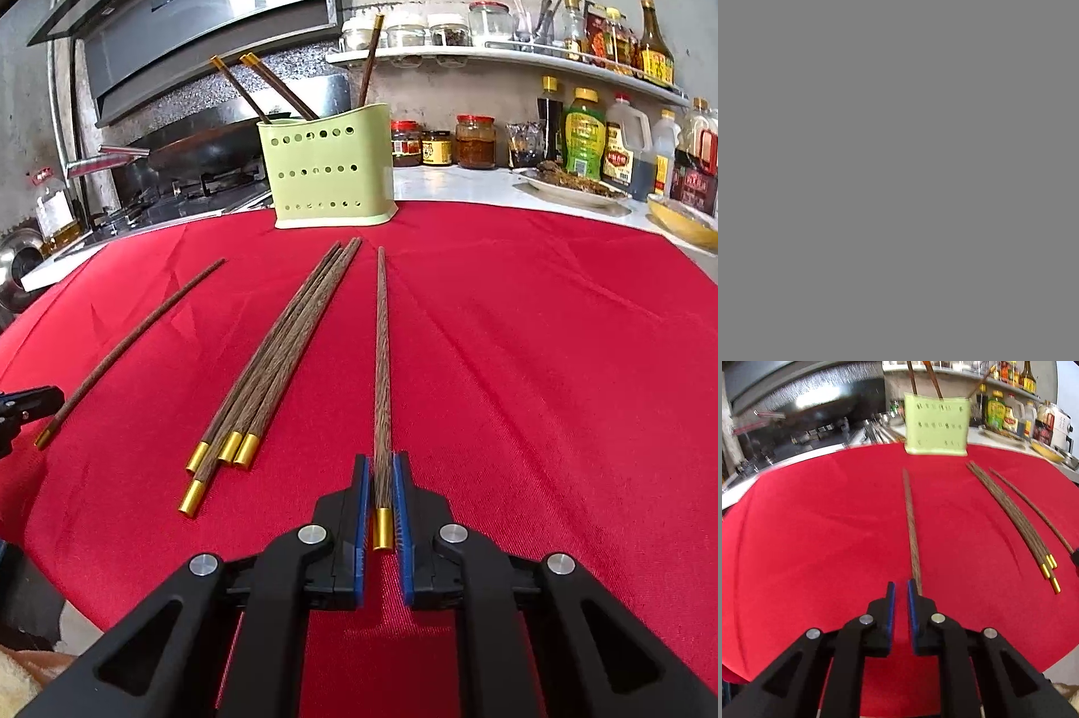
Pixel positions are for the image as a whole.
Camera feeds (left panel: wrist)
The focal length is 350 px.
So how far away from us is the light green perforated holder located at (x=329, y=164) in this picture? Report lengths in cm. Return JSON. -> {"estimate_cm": 33.0}
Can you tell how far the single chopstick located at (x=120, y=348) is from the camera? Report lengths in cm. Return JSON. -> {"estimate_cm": 23.0}
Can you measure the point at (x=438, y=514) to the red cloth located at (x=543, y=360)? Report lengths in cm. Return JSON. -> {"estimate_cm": 12.5}
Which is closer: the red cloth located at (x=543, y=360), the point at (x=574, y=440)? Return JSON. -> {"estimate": "point at (x=574, y=440)"}
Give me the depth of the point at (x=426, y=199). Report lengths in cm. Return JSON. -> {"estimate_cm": 45.4}
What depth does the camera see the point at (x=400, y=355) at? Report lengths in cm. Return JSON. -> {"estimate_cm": 18.7}
